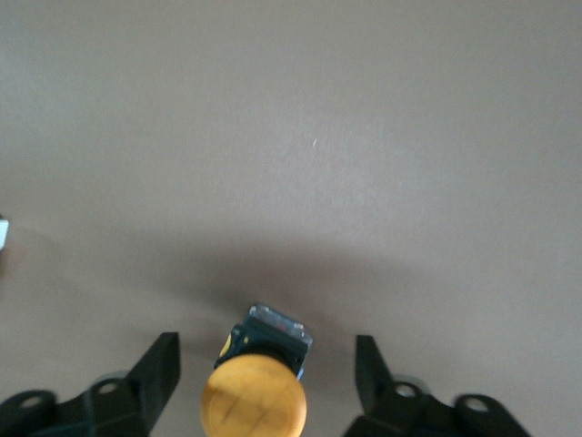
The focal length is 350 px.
depth of pixel [102, 259] (mm) = 204
range to pixel [150, 400] (mm) = 122
camera-to-pixel [210, 167] distance (mm) = 203
pixel [135, 65] z distance from camera (mm) = 204
lens-to-pixel [59, 31] distance (mm) = 205
pixel [135, 65] distance from pixel [150, 400] (mm) = 179
